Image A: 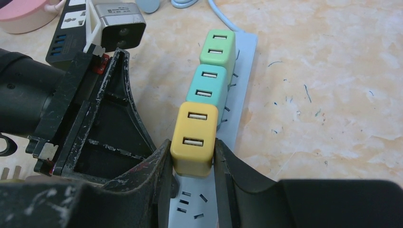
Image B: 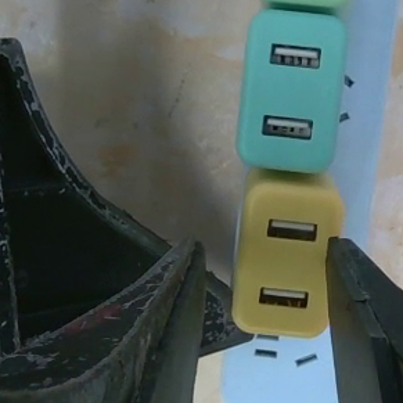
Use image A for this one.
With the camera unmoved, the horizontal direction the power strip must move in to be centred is right.
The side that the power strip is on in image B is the right.
